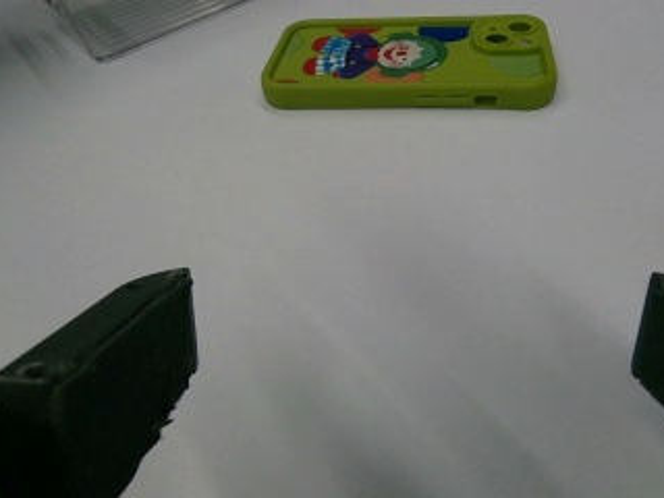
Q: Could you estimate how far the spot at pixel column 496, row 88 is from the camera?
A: 210mm
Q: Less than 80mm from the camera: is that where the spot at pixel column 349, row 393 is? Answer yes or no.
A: no
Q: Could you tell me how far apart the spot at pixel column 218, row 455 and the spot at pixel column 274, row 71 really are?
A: 193mm
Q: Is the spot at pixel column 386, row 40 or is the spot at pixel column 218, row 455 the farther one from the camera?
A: the spot at pixel column 386, row 40
